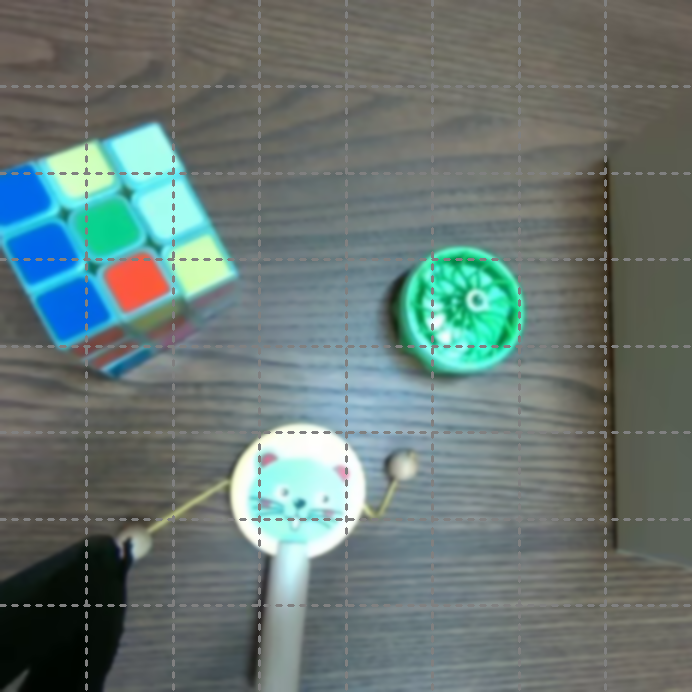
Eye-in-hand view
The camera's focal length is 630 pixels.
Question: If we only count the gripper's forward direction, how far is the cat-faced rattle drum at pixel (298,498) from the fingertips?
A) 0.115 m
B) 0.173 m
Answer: A

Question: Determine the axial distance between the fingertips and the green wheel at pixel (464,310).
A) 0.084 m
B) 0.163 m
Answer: B

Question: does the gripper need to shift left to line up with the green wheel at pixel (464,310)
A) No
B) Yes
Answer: A

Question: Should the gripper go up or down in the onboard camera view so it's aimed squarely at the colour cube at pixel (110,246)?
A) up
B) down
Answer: A

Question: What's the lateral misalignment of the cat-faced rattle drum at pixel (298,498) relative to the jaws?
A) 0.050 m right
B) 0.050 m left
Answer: B

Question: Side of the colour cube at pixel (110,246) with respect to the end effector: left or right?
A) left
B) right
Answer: A

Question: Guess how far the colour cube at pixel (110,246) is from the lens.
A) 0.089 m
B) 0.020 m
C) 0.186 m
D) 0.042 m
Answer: C

